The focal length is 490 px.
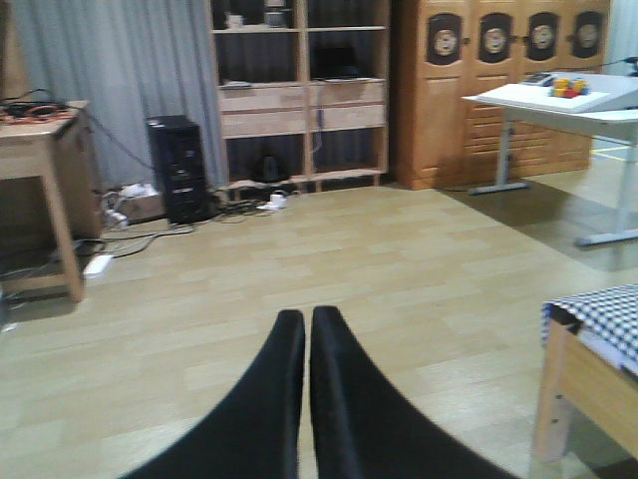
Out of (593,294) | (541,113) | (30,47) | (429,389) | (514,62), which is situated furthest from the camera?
(514,62)

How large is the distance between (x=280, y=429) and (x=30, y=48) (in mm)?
3696

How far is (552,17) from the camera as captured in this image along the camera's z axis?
11.229ft

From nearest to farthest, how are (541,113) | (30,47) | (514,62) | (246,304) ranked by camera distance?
(246,304), (541,113), (30,47), (514,62)

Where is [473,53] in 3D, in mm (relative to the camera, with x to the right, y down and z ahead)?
(1102, -1113, 3323)

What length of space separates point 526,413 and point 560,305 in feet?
1.61

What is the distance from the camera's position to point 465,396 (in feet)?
4.88

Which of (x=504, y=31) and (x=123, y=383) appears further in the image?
(x=504, y=31)

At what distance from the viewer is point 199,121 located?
3.54 metres

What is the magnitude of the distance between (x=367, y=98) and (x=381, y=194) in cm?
66.2

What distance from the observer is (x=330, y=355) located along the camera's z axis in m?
0.09

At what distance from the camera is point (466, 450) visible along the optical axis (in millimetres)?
65

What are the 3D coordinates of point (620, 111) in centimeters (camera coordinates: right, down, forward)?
(153.2, -53.4, 244.5)

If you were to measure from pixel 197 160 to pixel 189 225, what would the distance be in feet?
1.30

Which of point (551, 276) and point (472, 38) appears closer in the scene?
point (551, 276)

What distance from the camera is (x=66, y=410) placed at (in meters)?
1.49

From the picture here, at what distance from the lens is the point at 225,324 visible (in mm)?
1901

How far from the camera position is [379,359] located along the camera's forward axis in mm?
1668

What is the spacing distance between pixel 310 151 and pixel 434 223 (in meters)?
1.00

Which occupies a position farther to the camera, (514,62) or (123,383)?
(514,62)

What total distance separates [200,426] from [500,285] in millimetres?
2246

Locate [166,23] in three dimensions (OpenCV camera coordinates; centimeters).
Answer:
(-93.2, -130.1, 329.2)

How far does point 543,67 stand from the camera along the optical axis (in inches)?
139.24
